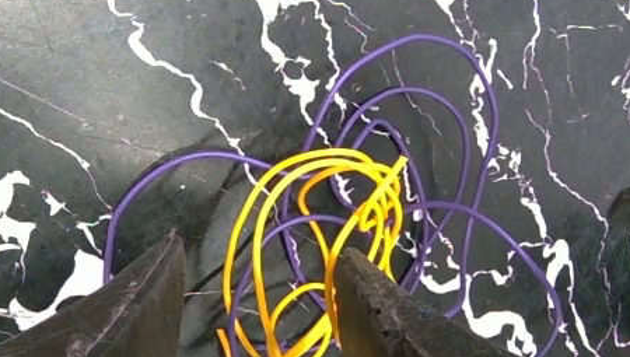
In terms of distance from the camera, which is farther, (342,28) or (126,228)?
(342,28)

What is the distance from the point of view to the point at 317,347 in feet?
0.679

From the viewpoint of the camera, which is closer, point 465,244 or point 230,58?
point 230,58

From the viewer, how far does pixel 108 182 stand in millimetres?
161

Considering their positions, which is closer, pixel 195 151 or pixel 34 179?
pixel 34 179

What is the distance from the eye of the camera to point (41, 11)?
146 millimetres

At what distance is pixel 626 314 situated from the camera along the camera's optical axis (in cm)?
32.4

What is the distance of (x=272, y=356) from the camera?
17.6 cm

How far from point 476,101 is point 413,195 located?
45mm

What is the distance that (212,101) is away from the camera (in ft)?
0.574

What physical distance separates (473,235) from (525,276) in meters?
0.042

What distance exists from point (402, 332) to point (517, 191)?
18.2 centimetres

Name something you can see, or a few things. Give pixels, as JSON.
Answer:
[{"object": "cables", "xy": [340, 210]}]

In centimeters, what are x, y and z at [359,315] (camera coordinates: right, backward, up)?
(0.8, -10.8, -2.4)

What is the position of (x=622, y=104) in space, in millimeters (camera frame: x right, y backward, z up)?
(141, -290, 34)

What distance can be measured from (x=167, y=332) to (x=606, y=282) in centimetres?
25.4

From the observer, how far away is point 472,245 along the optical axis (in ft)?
0.815

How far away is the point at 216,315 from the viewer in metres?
0.187
